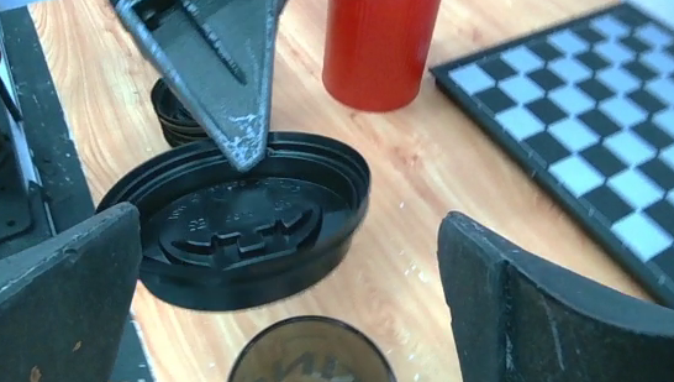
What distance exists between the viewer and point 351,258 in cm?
43.4

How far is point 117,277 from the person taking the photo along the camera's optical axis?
0.432 ft

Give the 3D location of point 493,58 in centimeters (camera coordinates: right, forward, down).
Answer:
(17.0, 57.8, -14.5)

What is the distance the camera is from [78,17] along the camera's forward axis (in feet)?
1.965

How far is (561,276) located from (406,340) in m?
0.314

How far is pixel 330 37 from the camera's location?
510 mm

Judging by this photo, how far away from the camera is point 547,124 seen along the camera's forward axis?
0.519 metres

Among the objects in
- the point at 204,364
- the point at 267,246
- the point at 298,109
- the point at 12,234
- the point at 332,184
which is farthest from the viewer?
the point at 298,109

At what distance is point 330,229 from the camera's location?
0.612 ft

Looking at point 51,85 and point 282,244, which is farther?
point 51,85

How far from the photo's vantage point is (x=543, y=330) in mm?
84

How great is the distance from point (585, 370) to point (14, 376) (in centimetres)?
8.7

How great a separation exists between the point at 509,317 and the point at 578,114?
1.608 ft

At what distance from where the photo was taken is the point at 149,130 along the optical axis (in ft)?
1.637

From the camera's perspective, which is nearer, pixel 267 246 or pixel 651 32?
pixel 267 246

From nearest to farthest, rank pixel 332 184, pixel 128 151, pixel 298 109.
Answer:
1. pixel 332 184
2. pixel 128 151
3. pixel 298 109

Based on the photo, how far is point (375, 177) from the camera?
19.18 inches

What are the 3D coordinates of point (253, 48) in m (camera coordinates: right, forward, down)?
(-0.034, 0.214, -0.059)

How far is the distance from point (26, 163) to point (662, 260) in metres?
0.539

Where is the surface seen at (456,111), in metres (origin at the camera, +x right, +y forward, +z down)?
(0.122, 0.550, -0.082)

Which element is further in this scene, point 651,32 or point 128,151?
point 651,32

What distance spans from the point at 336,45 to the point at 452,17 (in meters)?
0.224

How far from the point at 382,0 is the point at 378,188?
16.3 centimetres
